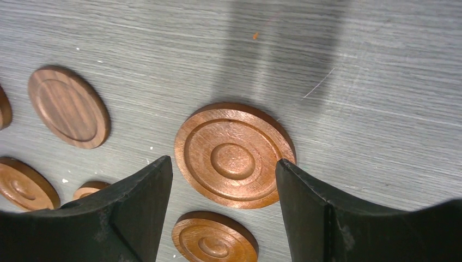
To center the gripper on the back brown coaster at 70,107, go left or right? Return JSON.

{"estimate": "left"}

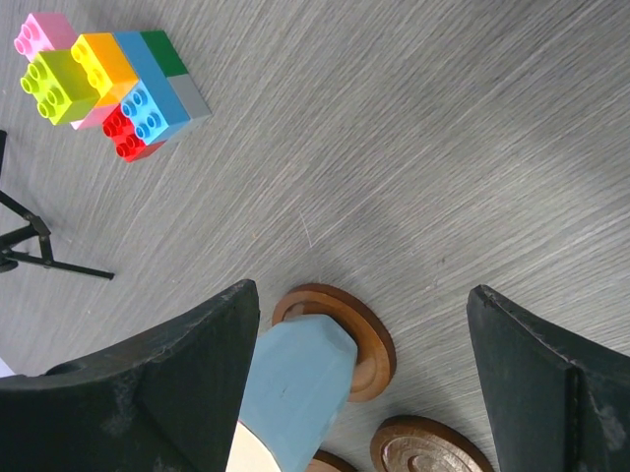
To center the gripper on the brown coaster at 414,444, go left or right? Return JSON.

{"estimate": "right"}

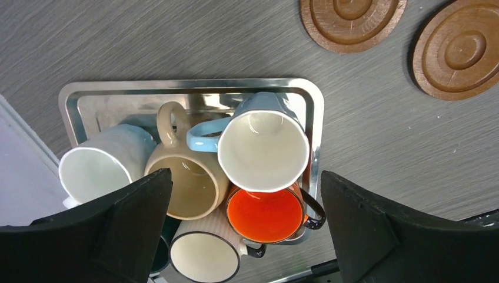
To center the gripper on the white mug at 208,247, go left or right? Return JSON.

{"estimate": "left"}

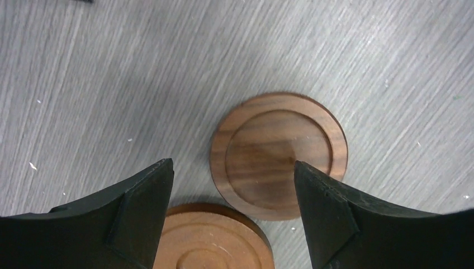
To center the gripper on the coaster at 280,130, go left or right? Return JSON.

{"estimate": "right"}

